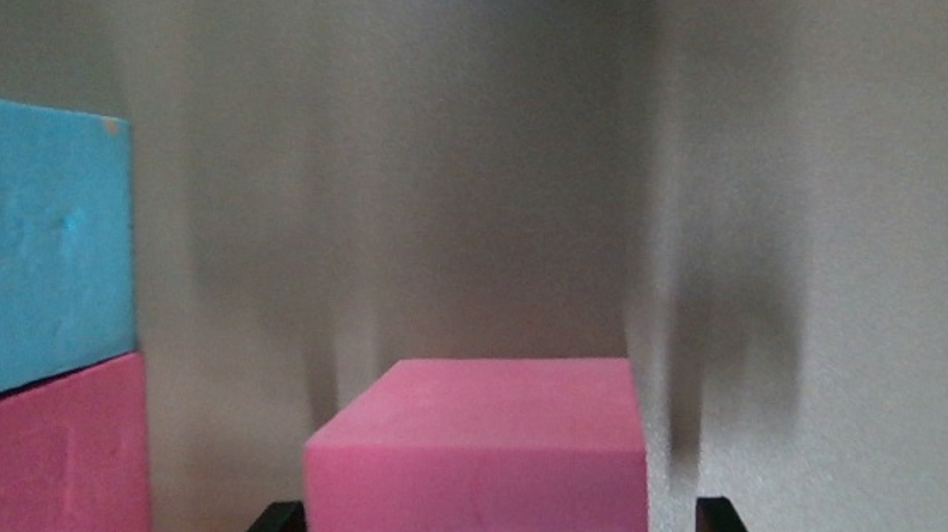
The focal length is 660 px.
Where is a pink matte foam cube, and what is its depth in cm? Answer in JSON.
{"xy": [483, 514], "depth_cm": 10.9}
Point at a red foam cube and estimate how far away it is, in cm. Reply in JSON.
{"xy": [67, 486], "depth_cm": 15.3}
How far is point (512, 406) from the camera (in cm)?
13.0
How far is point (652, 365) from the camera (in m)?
0.168
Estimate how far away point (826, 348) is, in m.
0.164
